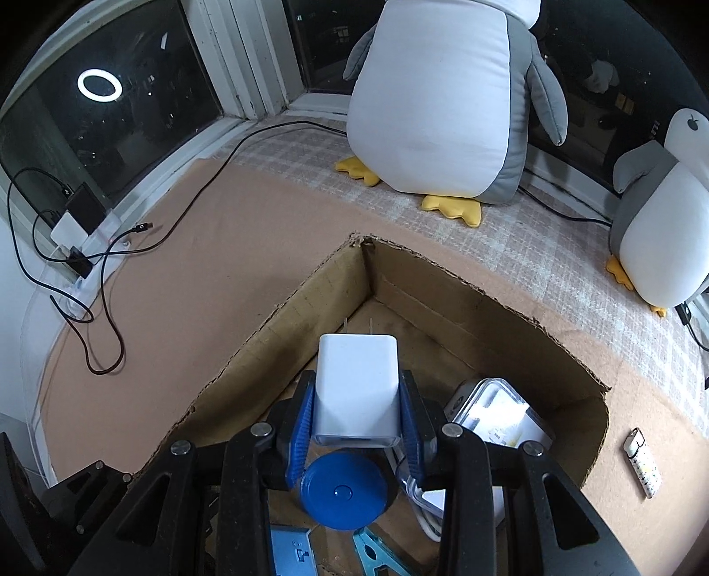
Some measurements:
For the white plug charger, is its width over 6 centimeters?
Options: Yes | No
No
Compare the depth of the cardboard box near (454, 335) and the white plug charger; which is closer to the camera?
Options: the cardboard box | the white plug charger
the white plug charger
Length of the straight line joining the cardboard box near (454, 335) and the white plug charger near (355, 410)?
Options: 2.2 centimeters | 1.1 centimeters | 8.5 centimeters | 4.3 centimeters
8.5 centimeters
